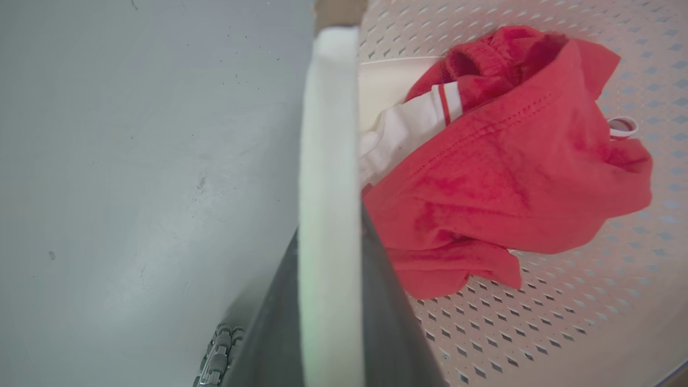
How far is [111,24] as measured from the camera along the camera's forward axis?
13.97 inches

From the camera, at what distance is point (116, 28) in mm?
356
